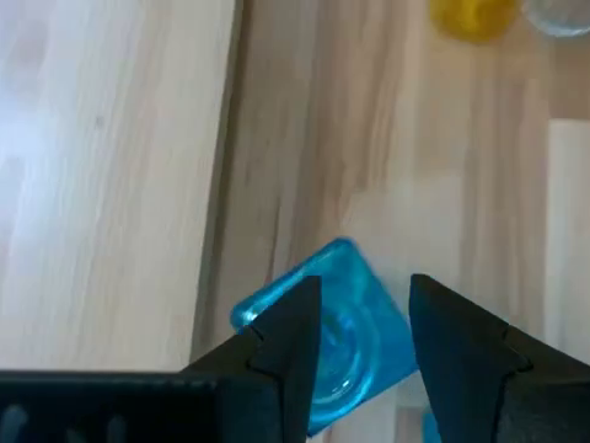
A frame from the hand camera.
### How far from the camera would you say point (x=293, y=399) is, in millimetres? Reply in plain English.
Estimated at 65 mm.

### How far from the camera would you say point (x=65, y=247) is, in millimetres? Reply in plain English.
Estimated at 250 mm.

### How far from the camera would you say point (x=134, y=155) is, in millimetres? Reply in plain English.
Estimated at 248 mm.

